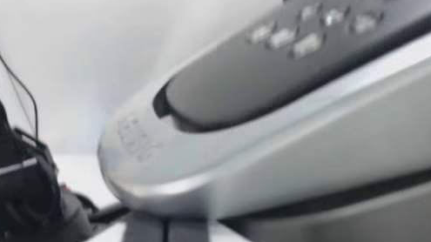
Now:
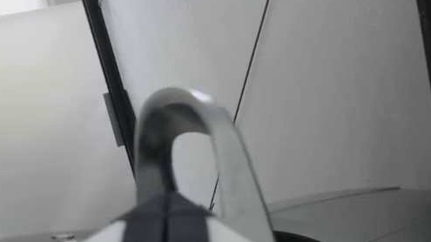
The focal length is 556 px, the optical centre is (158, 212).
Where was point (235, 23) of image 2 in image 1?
out of view
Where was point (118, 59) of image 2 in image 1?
out of view
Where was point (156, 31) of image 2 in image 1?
out of view
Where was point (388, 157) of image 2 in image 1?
out of view
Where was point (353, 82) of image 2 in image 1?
out of view
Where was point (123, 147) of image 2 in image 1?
out of view
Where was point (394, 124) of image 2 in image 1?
out of view
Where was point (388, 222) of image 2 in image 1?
out of view
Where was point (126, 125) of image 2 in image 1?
out of view
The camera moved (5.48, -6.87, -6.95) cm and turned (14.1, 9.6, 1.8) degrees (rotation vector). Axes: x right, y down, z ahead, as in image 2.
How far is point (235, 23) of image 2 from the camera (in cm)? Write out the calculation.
In image 1: out of view, so can't triangulate
Depth ≈ 52.0 cm
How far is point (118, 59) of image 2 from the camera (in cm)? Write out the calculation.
In image 1: out of view, so can't triangulate
Depth ≈ 81.3 cm
